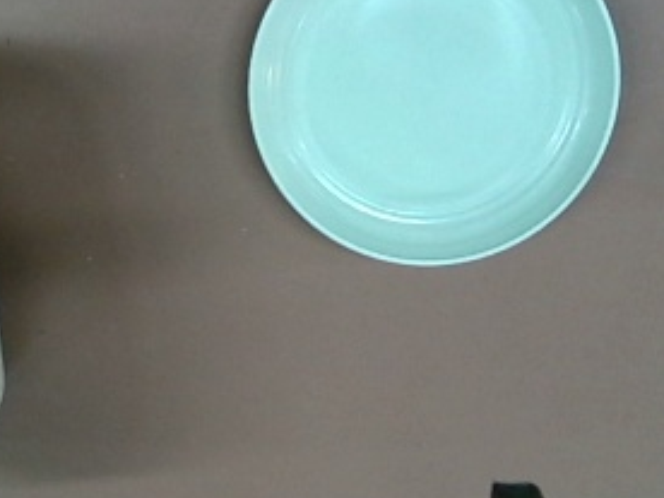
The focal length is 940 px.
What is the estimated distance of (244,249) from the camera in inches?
21.63

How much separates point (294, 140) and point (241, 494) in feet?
0.779

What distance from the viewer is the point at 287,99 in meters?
0.506

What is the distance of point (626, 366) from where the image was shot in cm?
58.9

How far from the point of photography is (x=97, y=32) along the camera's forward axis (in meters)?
0.500

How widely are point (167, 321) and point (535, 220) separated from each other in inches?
8.80

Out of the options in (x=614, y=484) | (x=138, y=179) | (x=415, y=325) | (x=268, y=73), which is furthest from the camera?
(x=614, y=484)

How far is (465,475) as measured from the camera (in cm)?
61.0

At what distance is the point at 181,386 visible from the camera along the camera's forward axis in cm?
57.9

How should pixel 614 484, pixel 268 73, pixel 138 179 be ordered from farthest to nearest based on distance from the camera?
pixel 614 484
pixel 138 179
pixel 268 73

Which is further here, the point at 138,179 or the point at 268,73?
the point at 138,179

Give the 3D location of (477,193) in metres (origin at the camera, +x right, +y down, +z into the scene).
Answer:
(0.082, -0.032, 0.535)

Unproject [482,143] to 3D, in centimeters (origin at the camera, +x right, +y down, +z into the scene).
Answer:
(8.4, -6.0, 52.6)

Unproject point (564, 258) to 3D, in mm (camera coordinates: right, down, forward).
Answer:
(136, 5, 562)

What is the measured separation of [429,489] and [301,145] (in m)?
0.243

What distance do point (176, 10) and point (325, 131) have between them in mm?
106

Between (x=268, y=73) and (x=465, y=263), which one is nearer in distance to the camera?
(x=268, y=73)

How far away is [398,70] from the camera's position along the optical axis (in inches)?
20.05

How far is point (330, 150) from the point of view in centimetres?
52.1

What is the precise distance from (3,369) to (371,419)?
22.8 cm

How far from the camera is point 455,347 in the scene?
0.578m

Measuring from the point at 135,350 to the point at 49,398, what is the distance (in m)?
0.064
